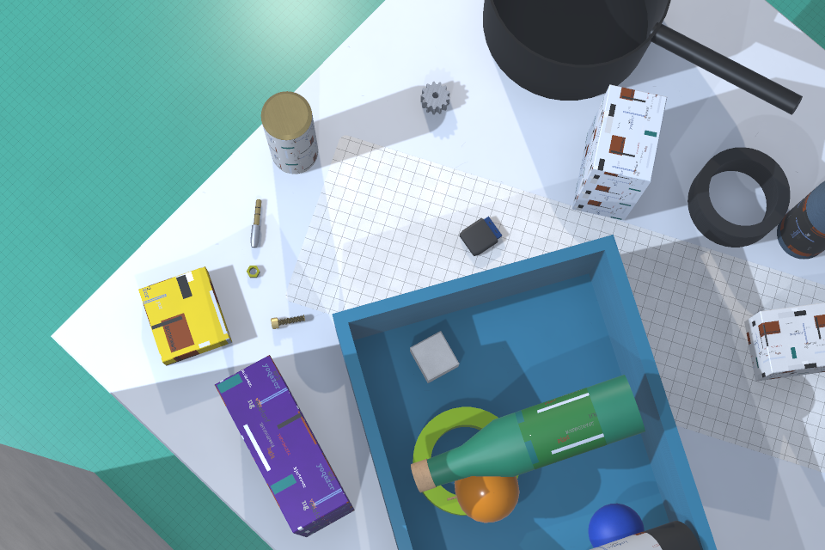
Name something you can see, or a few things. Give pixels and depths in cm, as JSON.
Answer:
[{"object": "bolt", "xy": [285, 320], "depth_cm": 149.3}, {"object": "box", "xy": [620, 152], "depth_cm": 138.0}]

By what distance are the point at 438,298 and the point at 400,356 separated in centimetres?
12.2

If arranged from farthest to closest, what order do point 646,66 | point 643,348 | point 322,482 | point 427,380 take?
point 646,66 → point 427,380 → point 643,348 → point 322,482

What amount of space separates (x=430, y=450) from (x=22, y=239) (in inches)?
43.23

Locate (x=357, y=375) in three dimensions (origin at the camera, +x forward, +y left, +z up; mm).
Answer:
(1371, 55, -101)

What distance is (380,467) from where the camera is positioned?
53.26 inches

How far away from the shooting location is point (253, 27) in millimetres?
2368

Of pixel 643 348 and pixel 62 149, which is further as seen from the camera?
pixel 62 149

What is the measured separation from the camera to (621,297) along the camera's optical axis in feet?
4.568

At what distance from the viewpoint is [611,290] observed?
1425mm

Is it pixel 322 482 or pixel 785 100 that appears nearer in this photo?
pixel 322 482

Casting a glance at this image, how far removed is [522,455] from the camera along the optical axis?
1.335 m

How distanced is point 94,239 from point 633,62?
1114mm

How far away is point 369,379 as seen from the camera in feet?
4.883

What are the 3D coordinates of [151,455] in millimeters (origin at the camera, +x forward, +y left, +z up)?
(2213, 422, -293)

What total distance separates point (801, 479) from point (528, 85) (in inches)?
20.78

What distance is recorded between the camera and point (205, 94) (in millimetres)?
2341

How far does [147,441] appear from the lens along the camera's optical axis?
2.218 m
